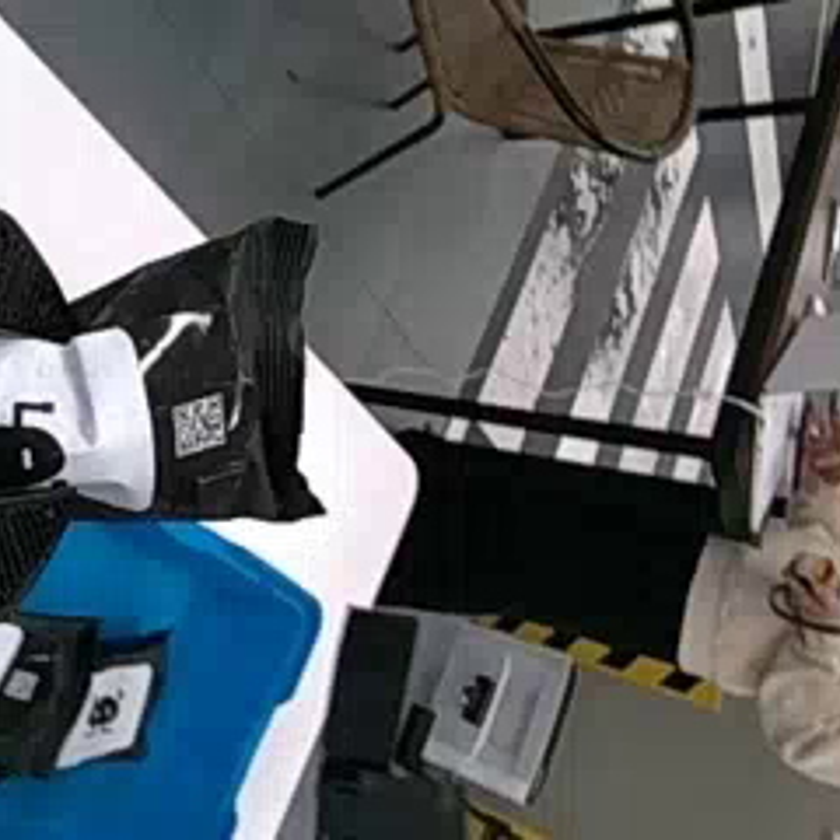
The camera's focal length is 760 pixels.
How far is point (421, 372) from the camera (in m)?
2.174
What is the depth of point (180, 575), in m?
0.551
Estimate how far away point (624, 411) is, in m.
3.549
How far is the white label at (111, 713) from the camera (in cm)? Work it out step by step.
Real size ≈ 6.1 cm
Endpoints: (92, 758), (132, 665)
Size in pixels = √((132 - 92)² + (758 - 665)²) = 101 px
Depth = focal length · real size / size in pixels = 760 · 6.1 / 101 = 45.9 cm
